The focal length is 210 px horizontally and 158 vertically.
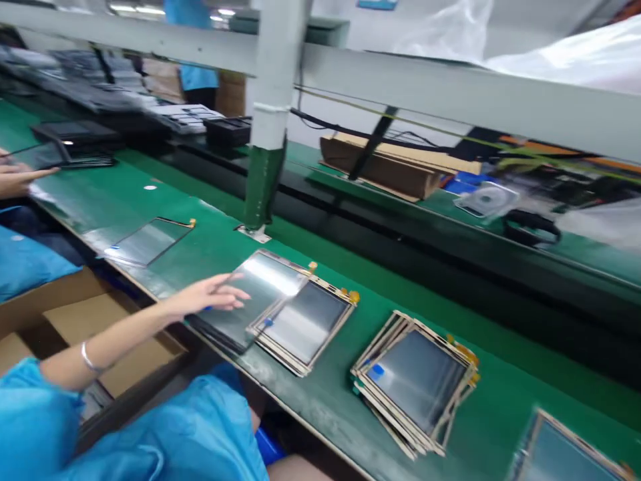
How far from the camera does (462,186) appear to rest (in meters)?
2.872

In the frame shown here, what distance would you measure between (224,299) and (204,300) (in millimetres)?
33

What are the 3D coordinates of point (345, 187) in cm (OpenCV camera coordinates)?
(10.7, -33.8, 108.7)

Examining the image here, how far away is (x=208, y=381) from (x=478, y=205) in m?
1.304

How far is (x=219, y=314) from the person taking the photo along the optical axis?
378 millimetres

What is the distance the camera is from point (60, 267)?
1.528ft

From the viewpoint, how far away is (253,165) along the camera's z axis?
15.08 inches

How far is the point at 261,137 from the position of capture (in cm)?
34.0

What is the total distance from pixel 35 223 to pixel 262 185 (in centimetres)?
80.3

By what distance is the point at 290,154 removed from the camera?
1179mm

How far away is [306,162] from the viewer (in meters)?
1.170

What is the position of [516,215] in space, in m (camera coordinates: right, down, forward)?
(0.861, -0.148, 1.219)

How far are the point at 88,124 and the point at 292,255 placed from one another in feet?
3.889

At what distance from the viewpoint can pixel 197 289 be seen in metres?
0.309

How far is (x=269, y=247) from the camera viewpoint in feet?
1.839

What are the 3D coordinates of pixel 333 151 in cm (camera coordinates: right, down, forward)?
(4.9, -58.0, 110.3)
